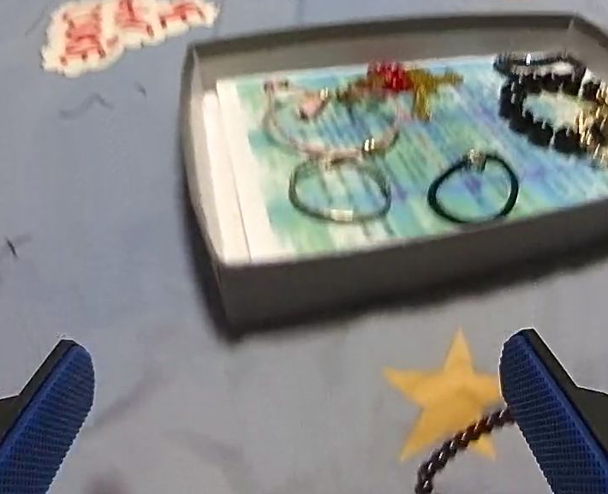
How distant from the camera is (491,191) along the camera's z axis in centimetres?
25.1

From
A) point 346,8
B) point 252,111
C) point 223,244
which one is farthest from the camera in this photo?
point 346,8

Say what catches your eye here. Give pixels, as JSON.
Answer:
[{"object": "beaded bracelet", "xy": [479, 480]}]

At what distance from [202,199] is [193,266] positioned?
0.104 feet

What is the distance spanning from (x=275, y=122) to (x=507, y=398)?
0.220 meters

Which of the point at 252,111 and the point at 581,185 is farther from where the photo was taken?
the point at 252,111

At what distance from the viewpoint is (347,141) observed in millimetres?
279

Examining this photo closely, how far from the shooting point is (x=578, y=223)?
0.199 metres

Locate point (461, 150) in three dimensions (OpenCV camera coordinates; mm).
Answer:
(86, -52, 275)

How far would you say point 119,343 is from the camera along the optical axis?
0.189 m

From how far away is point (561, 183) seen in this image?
10.02 inches

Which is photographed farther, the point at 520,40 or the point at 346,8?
the point at 346,8

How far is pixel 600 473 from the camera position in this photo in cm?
6.8

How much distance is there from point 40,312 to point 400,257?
0.145 metres

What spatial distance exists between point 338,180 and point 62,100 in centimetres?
19.3

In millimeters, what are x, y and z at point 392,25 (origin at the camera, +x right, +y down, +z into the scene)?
(59, -145, 321)

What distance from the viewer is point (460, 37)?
33.5 cm

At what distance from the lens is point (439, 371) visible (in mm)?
185
